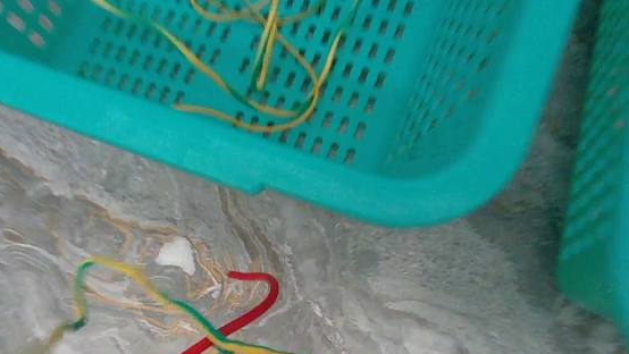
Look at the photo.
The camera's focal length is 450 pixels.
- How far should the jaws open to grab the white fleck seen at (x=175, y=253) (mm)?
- 18 millimeters
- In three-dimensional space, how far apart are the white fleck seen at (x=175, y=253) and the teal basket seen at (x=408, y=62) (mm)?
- 158 millimeters
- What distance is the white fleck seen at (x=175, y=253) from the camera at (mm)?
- 232 millimeters
